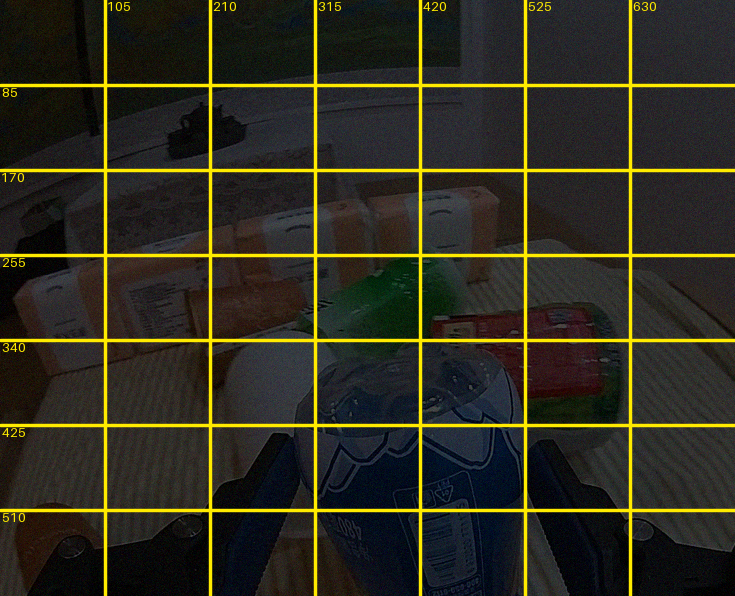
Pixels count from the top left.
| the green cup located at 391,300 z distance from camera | 286 millimeters |
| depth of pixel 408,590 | 94 millimeters |
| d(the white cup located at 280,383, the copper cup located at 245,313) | 101 millimeters |
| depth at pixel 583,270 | 399 millimeters |
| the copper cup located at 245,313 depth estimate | 288 millimeters |
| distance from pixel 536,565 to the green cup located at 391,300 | 188 millimeters |
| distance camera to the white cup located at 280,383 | 202 millimeters |
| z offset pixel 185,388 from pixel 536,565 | 139 millimeters |
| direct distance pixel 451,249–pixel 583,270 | 151 millimeters |
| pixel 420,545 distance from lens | 90 millimeters |
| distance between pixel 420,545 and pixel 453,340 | 127 millimeters |
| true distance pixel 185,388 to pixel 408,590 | 264 millimeters |
